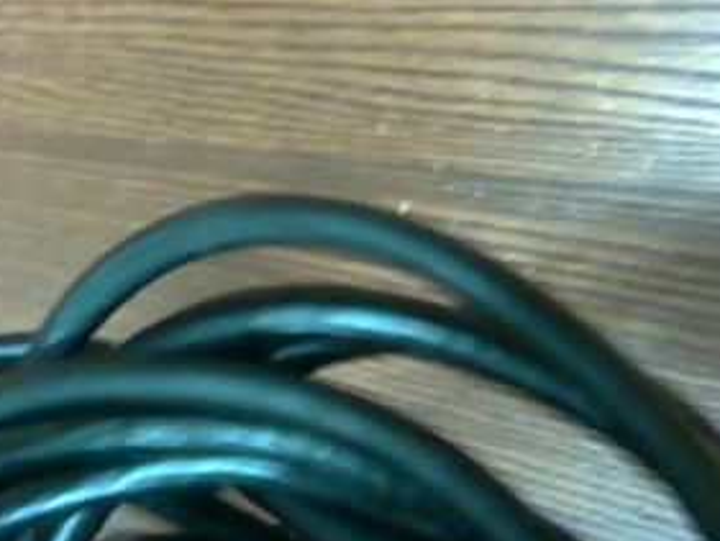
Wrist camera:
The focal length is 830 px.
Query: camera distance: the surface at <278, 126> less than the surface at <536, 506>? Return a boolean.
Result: False
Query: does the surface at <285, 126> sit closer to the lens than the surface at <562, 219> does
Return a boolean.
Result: False
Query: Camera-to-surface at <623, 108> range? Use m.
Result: 0.197
